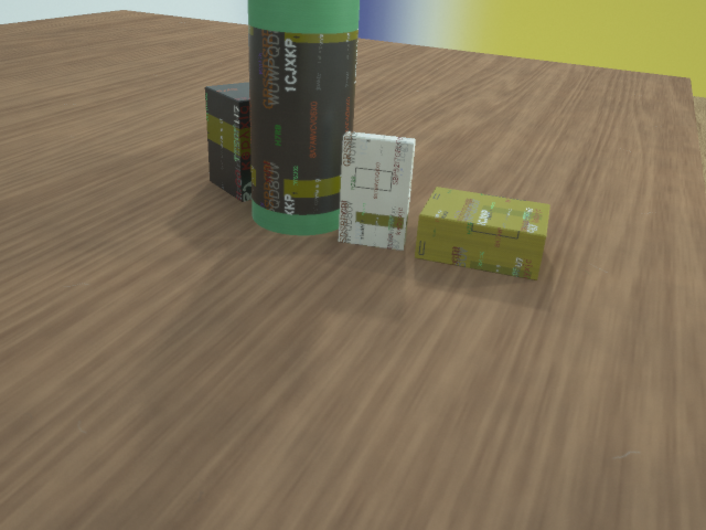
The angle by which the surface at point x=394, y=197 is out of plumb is 0 deg.
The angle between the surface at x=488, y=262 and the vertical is 0 deg.
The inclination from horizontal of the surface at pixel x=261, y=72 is 90 deg.
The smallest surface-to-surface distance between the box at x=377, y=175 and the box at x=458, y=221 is 1 cm.
